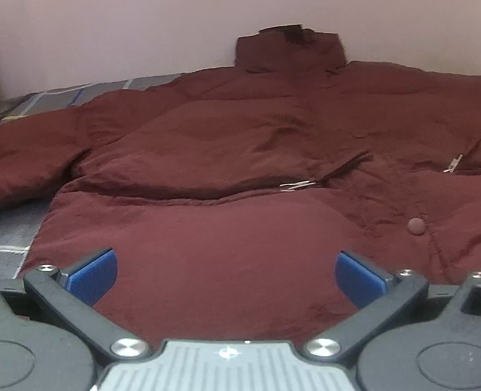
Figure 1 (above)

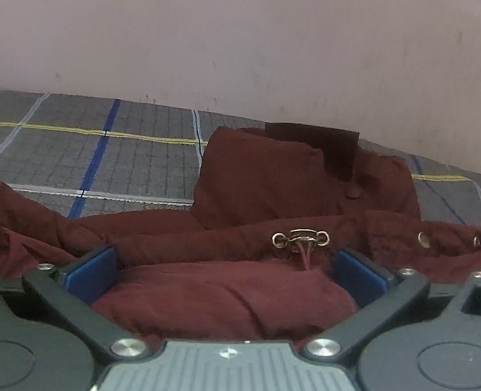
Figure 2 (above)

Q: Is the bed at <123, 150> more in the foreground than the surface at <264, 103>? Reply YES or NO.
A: YES.
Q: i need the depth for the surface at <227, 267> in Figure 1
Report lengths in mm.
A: 193 mm.
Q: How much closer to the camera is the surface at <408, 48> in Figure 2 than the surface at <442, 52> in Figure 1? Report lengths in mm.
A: 152 mm.
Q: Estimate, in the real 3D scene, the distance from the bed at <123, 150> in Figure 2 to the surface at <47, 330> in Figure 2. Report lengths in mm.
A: 283 mm.
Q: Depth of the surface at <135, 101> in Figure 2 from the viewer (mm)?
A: 435 mm.
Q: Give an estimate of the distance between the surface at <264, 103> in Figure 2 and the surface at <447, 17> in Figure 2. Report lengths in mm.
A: 352 mm.
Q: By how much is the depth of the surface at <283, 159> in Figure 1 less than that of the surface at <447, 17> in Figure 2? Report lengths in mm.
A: 124 mm.
